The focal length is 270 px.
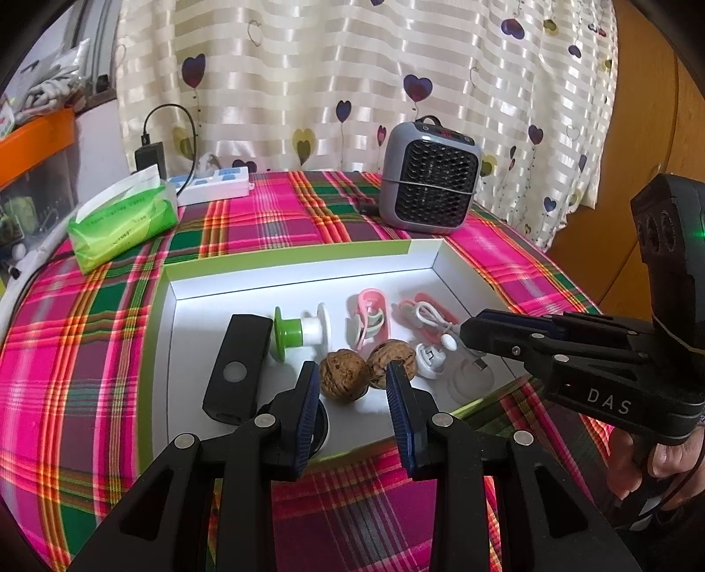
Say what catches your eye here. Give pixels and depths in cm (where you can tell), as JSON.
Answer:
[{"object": "shallow white box", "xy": [308, 273], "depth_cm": 21.4}, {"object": "white cable", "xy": [429, 315]}, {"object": "white power strip", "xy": [216, 185], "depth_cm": 31.6}, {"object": "grey fan heater", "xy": [429, 185], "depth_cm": 27.7}, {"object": "black charger", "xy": [149, 154], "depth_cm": 25.6}, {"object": "green tissue pack", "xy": [123, 224]}]

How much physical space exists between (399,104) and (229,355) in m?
0.57

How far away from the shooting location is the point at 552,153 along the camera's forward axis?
57.8cm

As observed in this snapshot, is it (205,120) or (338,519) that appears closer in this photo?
(338,519)

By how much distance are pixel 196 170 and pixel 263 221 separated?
6.75 inches

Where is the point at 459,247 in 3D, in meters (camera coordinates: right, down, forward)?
(0.135, -0.065, 0.320)

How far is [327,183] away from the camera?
0.42 m

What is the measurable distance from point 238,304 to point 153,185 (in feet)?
0.67

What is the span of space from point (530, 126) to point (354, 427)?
3.052 ft

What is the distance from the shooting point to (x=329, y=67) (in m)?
0.34

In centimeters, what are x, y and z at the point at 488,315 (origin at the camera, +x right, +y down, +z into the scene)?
(8.7, 1.1, 15.9)

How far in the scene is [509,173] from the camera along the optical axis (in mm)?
666

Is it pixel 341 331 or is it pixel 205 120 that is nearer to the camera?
pixel 341 331

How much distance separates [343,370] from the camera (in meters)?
0.14

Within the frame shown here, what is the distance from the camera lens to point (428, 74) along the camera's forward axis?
1.332 ft

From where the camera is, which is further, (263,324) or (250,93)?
(250,93)

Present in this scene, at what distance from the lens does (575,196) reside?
0.66 metres

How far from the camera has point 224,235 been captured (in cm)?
26.1
